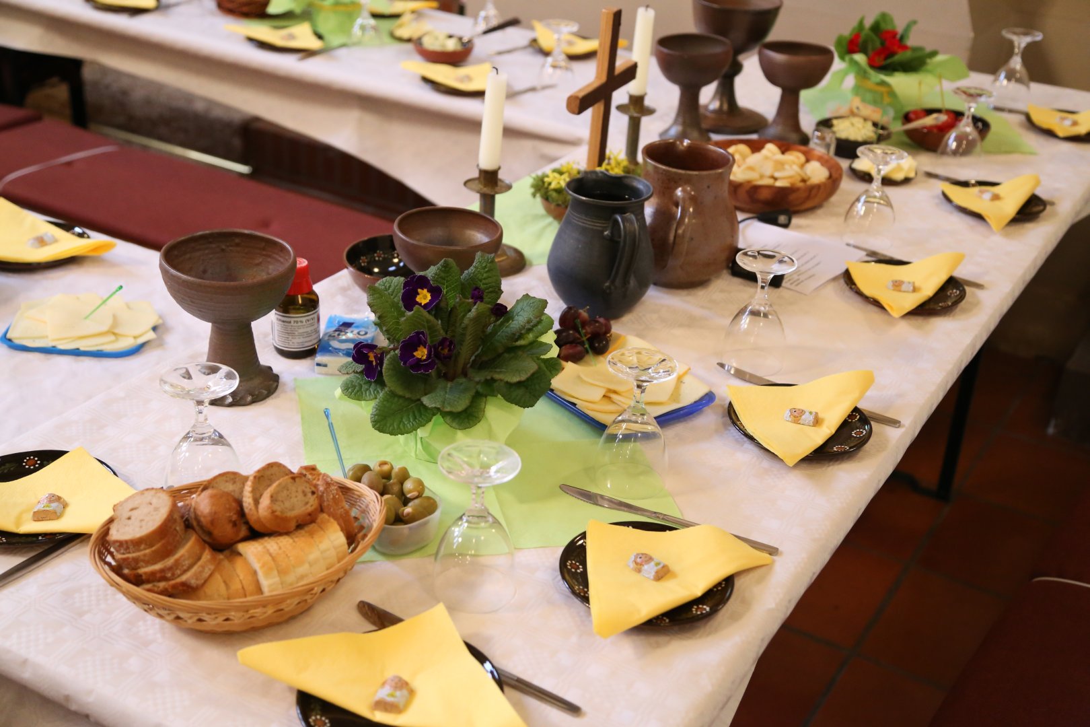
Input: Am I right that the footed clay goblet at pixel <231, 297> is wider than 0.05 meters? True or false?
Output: True
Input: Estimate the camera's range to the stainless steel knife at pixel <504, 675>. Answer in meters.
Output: Around 1.331 meters
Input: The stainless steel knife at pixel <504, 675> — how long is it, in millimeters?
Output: Around 209 millimeters
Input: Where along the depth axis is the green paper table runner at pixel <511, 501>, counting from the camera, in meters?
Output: Around 1.557 meters
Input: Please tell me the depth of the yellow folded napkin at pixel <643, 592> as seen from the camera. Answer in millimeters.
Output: Around 1395 millimeters
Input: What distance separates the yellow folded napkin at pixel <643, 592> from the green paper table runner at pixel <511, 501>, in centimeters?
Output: Around 21.1 centimeters
